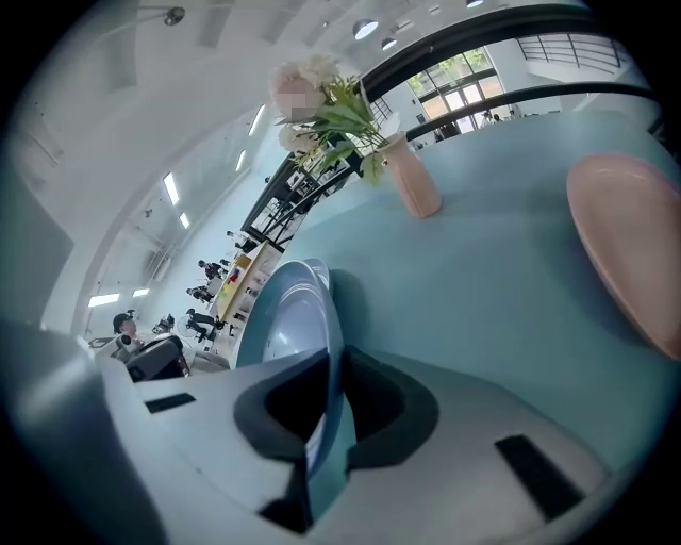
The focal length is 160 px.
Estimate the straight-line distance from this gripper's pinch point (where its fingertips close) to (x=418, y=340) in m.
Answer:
0.11

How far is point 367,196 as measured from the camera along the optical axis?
433 millimetres

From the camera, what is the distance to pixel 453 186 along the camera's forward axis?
0.23 meters

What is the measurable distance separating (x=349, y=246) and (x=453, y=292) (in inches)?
9.37

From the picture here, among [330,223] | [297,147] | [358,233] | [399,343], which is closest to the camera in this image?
[399,343]

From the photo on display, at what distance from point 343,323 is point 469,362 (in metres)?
0.18

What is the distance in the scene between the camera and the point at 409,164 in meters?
0.18

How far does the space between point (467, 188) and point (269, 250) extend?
4.785 ft

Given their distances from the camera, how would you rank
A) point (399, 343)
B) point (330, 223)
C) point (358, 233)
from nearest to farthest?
point (399, 343) < point (358, 233) < point (330, 223)

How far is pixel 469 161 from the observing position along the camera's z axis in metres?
0.23

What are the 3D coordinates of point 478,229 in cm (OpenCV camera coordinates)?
(18.2, -5.1, 16.8)

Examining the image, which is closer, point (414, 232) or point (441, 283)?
point (441, 283)

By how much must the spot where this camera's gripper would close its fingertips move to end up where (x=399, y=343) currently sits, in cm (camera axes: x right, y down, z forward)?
(7.7, 3.5, 6.5)

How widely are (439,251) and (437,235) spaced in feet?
0.10

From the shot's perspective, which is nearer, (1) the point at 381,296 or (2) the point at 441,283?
(2) the point at 441,283

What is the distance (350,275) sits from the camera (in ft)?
0.98

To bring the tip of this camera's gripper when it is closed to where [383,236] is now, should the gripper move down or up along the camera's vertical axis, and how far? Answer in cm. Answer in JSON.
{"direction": "up", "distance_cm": 11.2}

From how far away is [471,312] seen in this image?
5.26 inches

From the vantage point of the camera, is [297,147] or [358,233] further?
[358,233]

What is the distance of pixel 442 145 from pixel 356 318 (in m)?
0.48

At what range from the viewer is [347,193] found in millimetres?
561

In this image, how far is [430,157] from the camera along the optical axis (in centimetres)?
32.7

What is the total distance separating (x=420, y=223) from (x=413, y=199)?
0.04m

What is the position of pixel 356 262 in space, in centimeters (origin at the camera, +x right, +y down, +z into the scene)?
(3.4, -1.1, 30.7)

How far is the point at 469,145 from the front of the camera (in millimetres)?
246

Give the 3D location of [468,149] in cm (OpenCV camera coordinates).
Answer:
(28.2, -25.9, 24.4)

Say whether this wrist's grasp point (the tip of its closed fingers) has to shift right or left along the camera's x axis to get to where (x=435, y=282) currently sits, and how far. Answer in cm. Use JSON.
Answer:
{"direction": "right", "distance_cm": 12.5}
